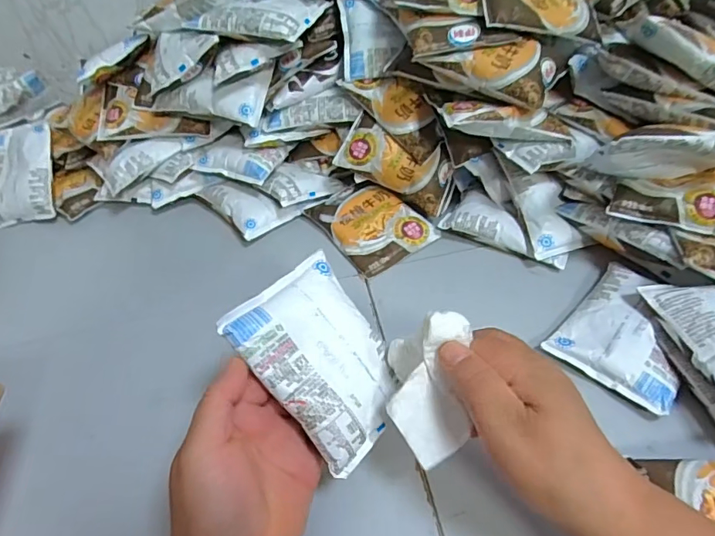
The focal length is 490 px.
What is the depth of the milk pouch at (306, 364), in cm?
32.7
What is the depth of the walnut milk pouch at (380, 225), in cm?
53.0
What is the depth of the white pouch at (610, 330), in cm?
40.0
